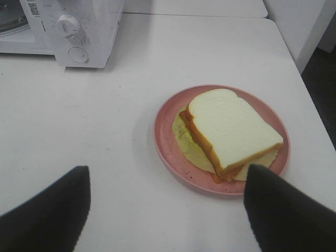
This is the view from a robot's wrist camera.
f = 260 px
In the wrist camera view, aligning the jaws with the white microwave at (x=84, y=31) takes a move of 13.6 centimeters to the left and 4.5 centimeters up.
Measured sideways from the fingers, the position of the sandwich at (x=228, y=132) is 9.2 centimeters to the right.
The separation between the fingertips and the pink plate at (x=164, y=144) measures 29.0 centimeters.
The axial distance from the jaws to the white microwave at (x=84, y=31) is 37.9 centimeters.
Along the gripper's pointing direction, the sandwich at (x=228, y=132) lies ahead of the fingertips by 24.1 centimeters.
